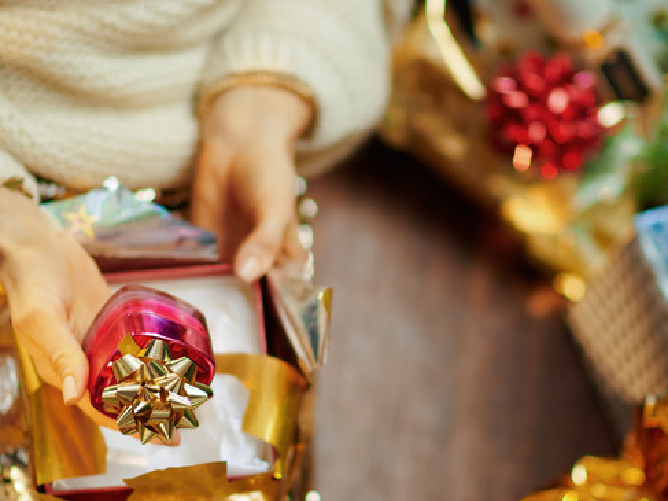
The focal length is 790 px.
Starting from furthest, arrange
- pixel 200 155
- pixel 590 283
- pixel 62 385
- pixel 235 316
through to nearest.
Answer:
1. pixel 590 283
2. pixel 200 155
3. pixel 235 316
4. pixel 62 385

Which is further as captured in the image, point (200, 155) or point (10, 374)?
point (200, 155)

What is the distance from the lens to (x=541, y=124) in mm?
1072

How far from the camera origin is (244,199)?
662 millimetres

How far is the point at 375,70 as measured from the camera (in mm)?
777

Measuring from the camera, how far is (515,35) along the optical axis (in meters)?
1.12

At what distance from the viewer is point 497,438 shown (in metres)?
1.12

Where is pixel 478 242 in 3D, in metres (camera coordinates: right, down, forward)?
(0.23, -0.01, 1.28)

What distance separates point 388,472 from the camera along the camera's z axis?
1.08m

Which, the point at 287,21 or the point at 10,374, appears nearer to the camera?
the point at 10,374

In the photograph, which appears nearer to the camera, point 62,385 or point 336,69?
point 62,385

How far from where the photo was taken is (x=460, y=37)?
1145 mm

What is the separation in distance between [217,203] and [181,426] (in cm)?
28

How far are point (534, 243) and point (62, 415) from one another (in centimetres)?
85

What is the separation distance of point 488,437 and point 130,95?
71cm

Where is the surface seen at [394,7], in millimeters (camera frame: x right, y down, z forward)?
(62, -251, 822)

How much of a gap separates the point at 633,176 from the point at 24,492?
2.62ft

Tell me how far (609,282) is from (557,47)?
340 mm

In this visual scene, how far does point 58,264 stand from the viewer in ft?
1.71

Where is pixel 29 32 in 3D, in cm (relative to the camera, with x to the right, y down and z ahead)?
(-24, -17, 62)

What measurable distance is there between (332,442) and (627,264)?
1.48 feet

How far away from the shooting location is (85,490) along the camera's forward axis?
500 mm

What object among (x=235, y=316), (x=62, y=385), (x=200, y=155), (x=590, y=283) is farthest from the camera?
(x=590, y=283)
